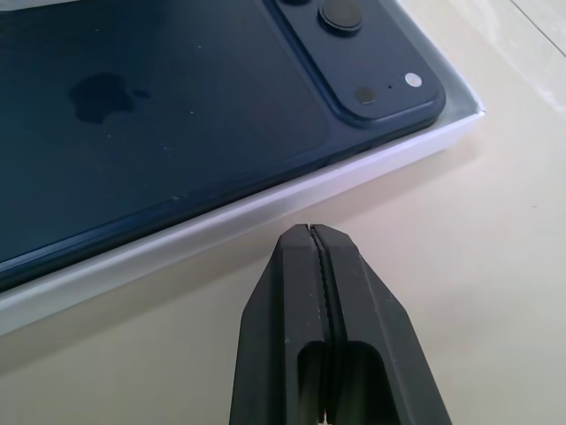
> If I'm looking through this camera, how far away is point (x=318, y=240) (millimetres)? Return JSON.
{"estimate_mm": 80}
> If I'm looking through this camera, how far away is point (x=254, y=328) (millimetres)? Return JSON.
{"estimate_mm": 63}
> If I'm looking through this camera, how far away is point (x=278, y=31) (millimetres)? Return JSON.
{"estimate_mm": 116}
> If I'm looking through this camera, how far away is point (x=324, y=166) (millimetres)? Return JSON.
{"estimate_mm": 102}
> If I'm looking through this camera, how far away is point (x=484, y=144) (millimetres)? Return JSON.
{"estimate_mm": 131}
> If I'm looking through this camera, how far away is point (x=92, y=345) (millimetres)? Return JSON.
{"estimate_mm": 90}
